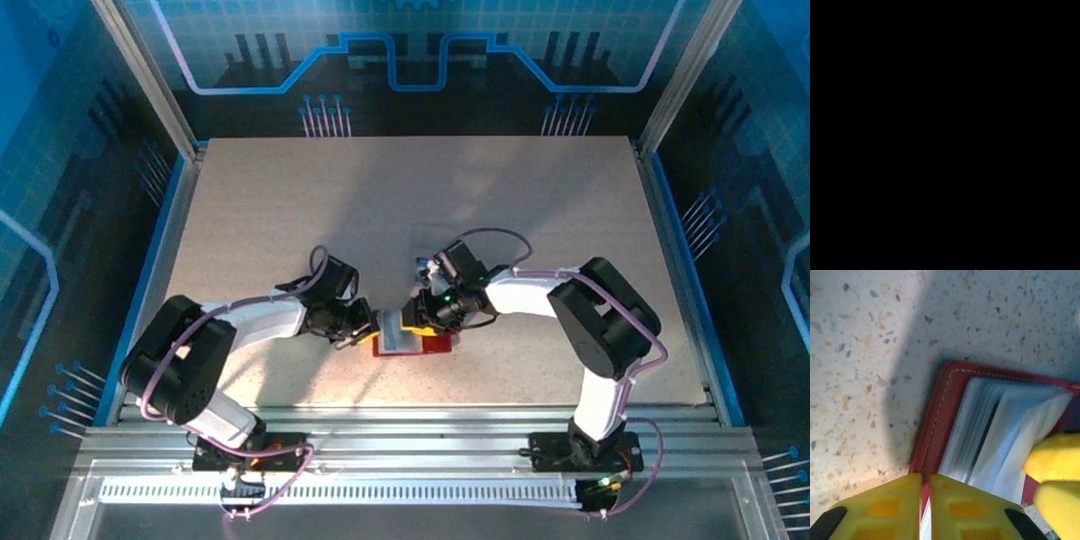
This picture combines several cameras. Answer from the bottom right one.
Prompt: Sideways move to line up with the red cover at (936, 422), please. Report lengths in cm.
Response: 0.4 cm to the right, approximately.

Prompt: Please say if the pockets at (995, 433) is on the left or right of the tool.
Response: Right, I think.

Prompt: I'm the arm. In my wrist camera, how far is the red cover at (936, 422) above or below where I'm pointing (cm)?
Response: About 2.9 cm up.

